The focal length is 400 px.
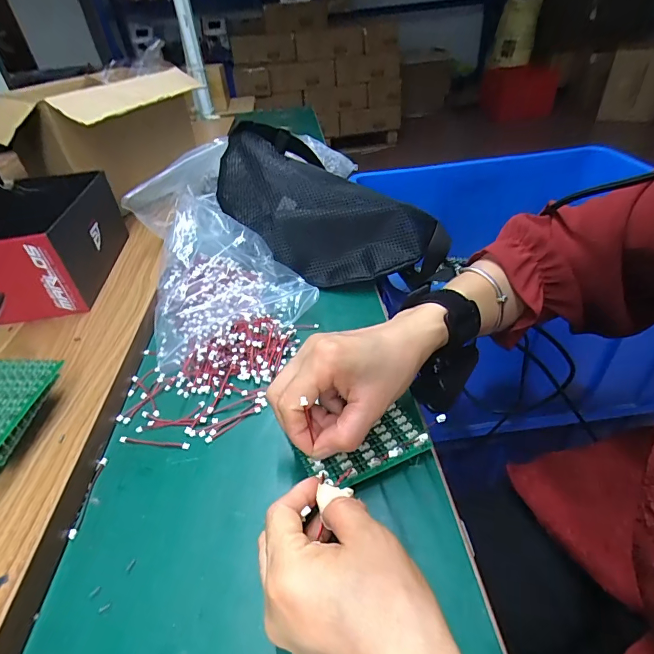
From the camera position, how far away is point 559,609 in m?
0.35

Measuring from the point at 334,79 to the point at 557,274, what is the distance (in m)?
2.68

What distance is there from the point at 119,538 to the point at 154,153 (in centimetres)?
55.8

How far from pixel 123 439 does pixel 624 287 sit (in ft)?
1.35

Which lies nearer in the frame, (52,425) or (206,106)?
(52,425)

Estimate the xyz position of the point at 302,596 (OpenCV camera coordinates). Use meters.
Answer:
(-0.010, 0.115, 0.172)

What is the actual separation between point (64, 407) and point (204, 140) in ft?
3.51

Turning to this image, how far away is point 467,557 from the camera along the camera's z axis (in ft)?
0.79

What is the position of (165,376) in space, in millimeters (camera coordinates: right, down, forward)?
(-146, 45, 365)

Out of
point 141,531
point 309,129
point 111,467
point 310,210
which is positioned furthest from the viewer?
point 309,129

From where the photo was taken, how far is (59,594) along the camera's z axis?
9.26 inches

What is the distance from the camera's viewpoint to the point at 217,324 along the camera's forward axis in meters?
0.38

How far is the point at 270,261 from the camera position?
1.401ft

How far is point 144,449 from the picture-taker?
1.020 ft

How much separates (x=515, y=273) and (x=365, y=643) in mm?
277

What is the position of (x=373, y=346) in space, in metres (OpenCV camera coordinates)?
(0.031, 0.013, 0.262)

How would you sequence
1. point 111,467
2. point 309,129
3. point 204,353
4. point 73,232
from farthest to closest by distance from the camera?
point 309,129
point 73,232
point 204,353
point 111,467

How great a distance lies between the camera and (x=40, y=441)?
0.29 metres

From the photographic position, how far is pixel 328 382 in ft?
0.83

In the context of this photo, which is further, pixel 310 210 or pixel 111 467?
pixel 310 210

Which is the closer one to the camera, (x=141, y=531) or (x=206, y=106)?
(x=141, y=531)

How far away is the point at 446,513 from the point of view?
0.853 feet

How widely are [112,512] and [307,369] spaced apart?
0.546 ft
